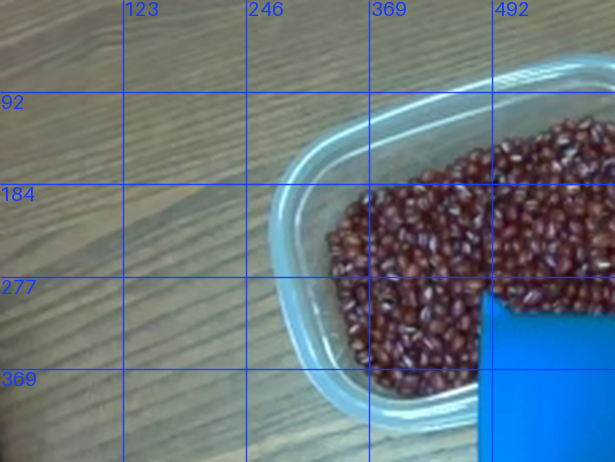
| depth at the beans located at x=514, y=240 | 328 millimetres. |
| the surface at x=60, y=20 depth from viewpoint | 459 millimetres. |
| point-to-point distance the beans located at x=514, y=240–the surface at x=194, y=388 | 156 millimetres. |
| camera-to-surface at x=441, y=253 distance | 335 millimetres. |
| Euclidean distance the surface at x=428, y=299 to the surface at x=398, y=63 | 132 millimetres. |
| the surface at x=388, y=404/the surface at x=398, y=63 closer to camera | The surface at x=388, y=404. |
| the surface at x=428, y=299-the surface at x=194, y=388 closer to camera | The surface at x=428, y=299. |
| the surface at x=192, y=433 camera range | 389 millimetres. |
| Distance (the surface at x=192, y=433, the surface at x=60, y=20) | 210 millimetres. |
